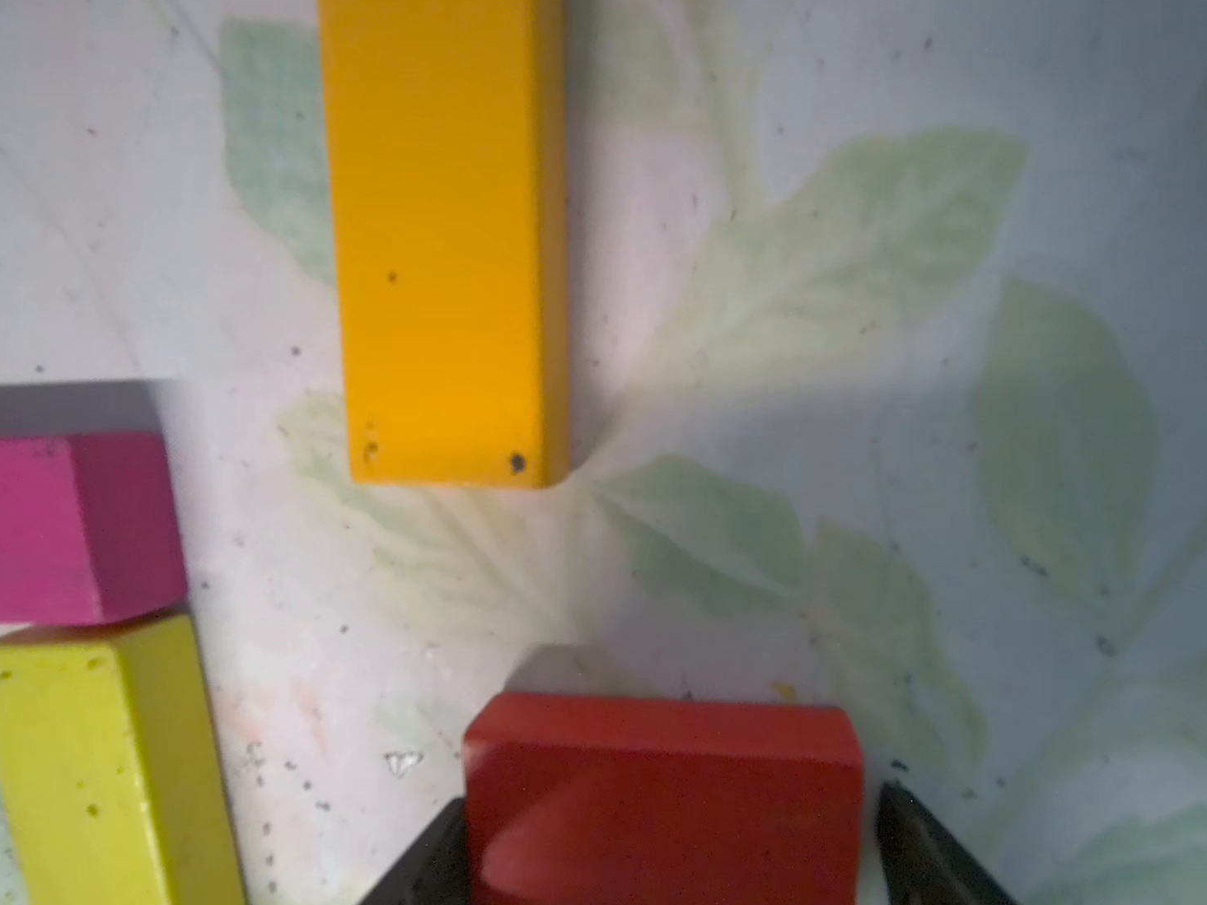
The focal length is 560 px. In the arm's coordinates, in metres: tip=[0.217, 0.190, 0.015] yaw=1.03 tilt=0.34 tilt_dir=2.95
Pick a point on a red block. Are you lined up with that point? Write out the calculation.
Red block: at (666, 811)
Spot straight below the gripper: (684, 811)
Error right in the image ≈ -0.002 m
Error up in the image ≈ 0.008 m
Image right, in the arm's axes = (cos(yaw), sin(yaw)) = (cos(1.03), sin(1.03)) = (0.515, 0.857)
Image up, in the arm's axes = (-sin(yaw), cos(yaw)) = (-0.857, 0.515)
Move = error right × image right + error up × image up = -0.002 × (0.515, 0.857) + 0.008 × (-0.857, 0.515) = (-0.008, 0.002) m
New position = tip + move = (0.217, 0.190) + (-0.008, 0.002) = (0.209, 0.192) m
Distance to move = √((-0.008)² + 0.002²) = 0.008 m
Lined up (within 0.02 m)? 0.008 < 0.02, so yes
